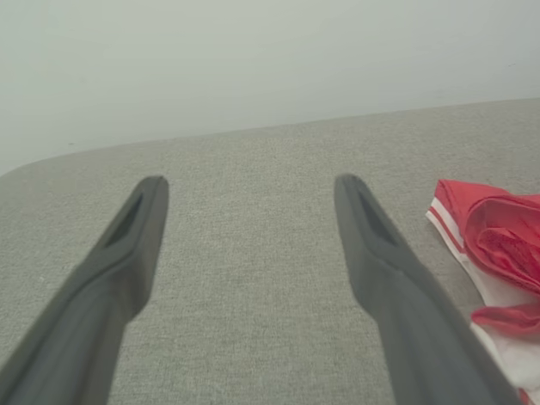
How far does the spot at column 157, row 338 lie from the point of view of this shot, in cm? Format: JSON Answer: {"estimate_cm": 26.3}
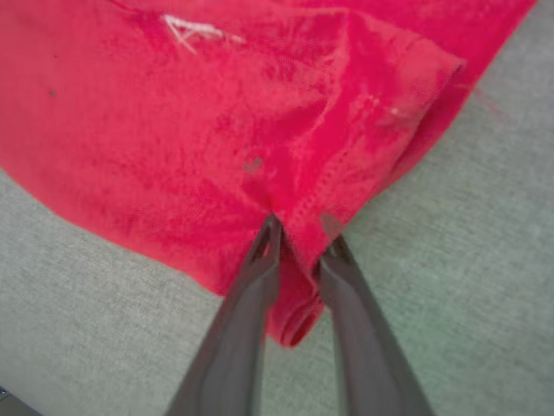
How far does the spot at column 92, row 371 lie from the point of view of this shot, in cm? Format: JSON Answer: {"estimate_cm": 12.7}
